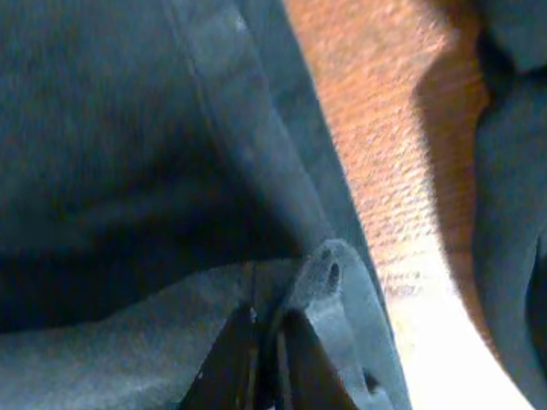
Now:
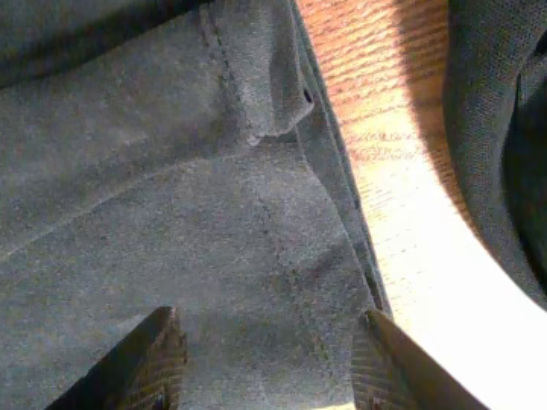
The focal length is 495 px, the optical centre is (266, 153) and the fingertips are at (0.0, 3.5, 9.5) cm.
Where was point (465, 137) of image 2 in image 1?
[492, 286]
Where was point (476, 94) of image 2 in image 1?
[501, 252]
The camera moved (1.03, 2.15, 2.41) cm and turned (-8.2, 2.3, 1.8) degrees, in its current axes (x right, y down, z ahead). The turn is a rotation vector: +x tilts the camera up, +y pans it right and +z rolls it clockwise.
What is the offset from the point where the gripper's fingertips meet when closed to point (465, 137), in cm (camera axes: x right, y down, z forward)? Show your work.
In image 1: (492, 286)
Lens distortion: small
Without the rotation = (492, 286) rotated by (8.2, -2.3, -1.8) degrees = (466, 204)
Disparity in y = 204 − 137 = 67 px
Pixels from centre = 204 − 153 = 51 px
Depth = (focal length × move down − pixels from centre × move ahead) / disparity = (495 × 2.15 − 51 × 2.41) / 67 = (1064.25 − 122.91) / 67 = 941.34 / 67 = 14.0 cm
Right of the camera = (x − centre x) × depth / focal length = (465 − 266) × 14.0 / 495 = 5.6 cm
Down from the camera = (y − centre y) × depth / focal length = (137 − 153) × 14.0 / 495 = -0.5 cm
From the fingertips = (right, down, depth) − fingertips = (5.6, -0.5, 14.0) − (0.0, 3.5, 9.5) = (5.6, -4.0, 4.5) cm
Is that point where the fingertips would close? no
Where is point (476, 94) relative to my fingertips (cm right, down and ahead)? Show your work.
In image 1: (501, 252)
Lens distortion: small
Without the rotation = (501, 252) rotated by (8.2, -2.3, -1.8) degrees = (475, 172)
Disparity in y = 172 − 94 = 78 px
Pixels from centre = 172 − 153 = 19 px
Depth = (focal length × move down − pixels from centre × move ahead) / disparity = (495 × 2.15 − 19 × 2.41) / 78 = (1064.25 − 45.79) / 78 = 1018.46 / 78 = 13.1 cm
Right of the camera = (x − centre x) × depth / focal length = (476 − 266) × 13.1 / 495 = 5.6 cm
Down from the camera = (y − centre y) × depth / focal length = (94 − 153) × 13.1 / 495 = -1.6 cm
From the fingertips = (right, down, depth) − fingertips = (5.6, -1.6, 13.1) − (0.0, 3.5, 9.5) = (5.6, -5.1, 3.6) cm
Is that point where the fingertips would close? no
